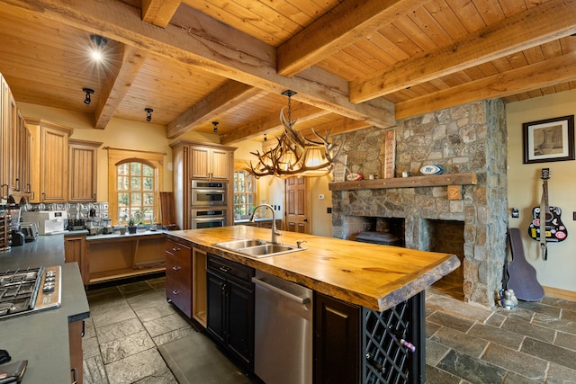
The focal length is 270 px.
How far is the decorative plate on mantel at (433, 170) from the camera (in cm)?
369.7
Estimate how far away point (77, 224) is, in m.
4.164
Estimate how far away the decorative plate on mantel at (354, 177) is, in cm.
458.0
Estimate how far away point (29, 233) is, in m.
3.156
